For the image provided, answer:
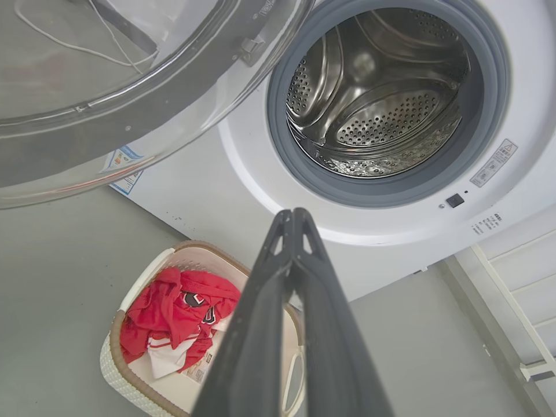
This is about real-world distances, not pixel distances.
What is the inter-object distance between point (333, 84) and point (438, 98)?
0.279 meters

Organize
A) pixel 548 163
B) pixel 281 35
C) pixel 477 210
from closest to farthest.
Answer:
pixel 281 35
pixel 548 163
pixel 477 210

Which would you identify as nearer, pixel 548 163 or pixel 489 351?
pixel 548 163

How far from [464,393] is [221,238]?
119.9cm

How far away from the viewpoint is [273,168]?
50.6cm

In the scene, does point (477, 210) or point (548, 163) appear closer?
point (548, 163)

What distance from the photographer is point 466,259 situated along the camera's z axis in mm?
1723

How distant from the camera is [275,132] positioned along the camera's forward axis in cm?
46.4

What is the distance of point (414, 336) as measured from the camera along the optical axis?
106.9 cm

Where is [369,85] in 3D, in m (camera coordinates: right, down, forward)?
(0.244, -0.329, 0.735)

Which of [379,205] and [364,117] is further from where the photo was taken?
[364,117]

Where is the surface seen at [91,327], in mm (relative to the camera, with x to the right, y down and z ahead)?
(-295, 189, 469)

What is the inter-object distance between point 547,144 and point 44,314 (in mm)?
778

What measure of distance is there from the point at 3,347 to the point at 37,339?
3.8cm

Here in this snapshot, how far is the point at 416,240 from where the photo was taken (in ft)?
1.694

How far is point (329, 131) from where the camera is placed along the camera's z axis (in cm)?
84.3

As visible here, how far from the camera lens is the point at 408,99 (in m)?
0.734

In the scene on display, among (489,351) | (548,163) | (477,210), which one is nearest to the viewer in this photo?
(548,163)

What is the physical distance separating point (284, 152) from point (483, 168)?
32.5cm

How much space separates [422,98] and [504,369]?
64.91 inches

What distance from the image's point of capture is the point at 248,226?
0.577 meters

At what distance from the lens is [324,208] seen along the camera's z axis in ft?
1.750

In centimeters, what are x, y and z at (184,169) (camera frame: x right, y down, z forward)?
(-16.7, -7.0, 52.2)
